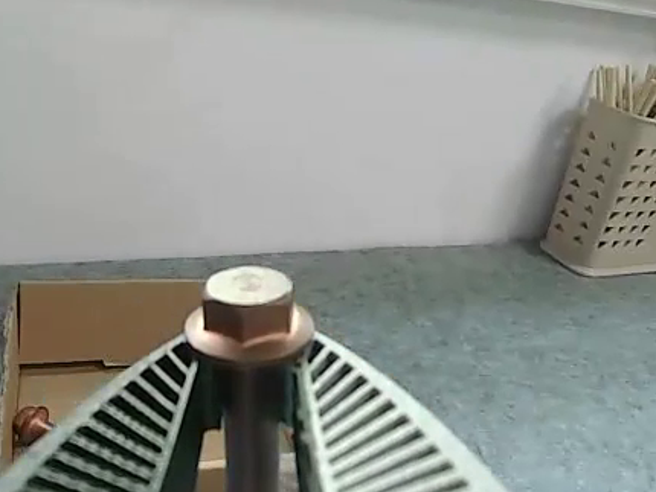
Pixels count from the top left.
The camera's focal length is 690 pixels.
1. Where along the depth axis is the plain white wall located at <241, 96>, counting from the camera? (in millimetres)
523 millimetres
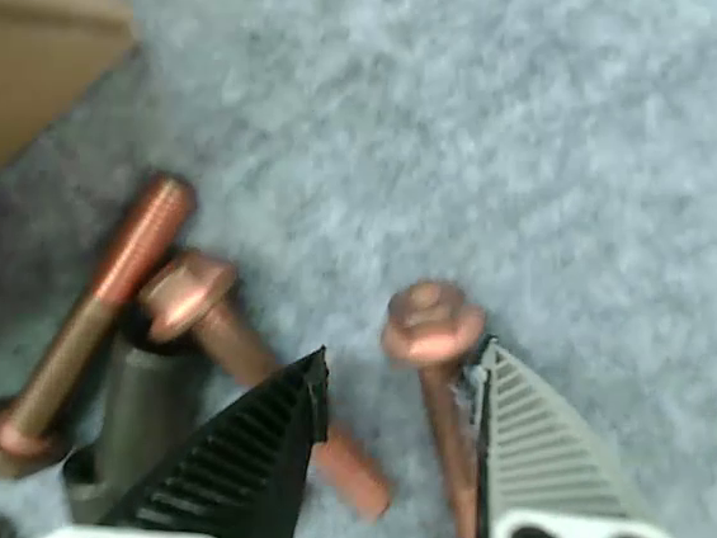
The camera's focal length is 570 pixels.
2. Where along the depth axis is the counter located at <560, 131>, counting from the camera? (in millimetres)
107 millimetres
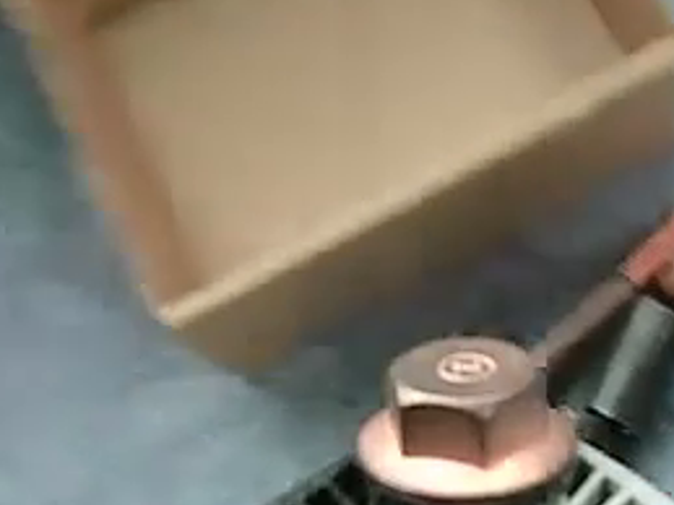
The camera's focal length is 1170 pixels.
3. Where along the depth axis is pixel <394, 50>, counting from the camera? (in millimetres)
369 millimetres
